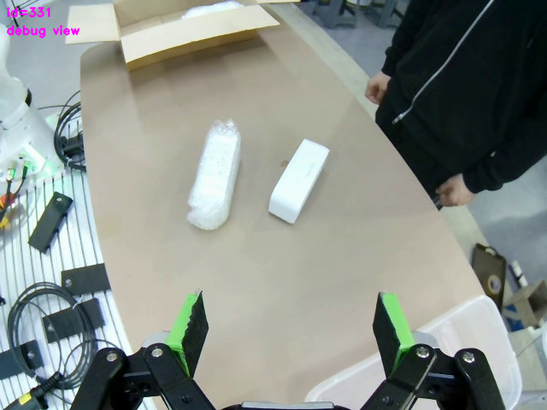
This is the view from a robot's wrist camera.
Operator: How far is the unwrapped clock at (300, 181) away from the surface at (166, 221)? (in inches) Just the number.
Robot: 9.0
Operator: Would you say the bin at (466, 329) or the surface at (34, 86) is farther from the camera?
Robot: surface at (34, 86)
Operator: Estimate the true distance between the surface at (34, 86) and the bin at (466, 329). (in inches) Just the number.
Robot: 112.0
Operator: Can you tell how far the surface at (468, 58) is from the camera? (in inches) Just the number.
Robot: 18.6
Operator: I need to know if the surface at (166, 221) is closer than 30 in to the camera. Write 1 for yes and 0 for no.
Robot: 1
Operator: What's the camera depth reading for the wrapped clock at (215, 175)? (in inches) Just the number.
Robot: 17.9
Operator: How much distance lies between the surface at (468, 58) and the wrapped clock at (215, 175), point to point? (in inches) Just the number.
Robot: 21.0
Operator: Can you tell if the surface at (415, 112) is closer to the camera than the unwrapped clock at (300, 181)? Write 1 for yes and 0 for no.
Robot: 0
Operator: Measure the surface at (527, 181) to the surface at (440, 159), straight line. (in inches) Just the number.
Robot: 83.4
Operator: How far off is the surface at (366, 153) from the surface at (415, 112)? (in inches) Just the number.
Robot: 7.5
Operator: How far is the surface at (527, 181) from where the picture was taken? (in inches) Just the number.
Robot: 75.6
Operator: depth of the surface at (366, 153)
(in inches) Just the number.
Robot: 23.6
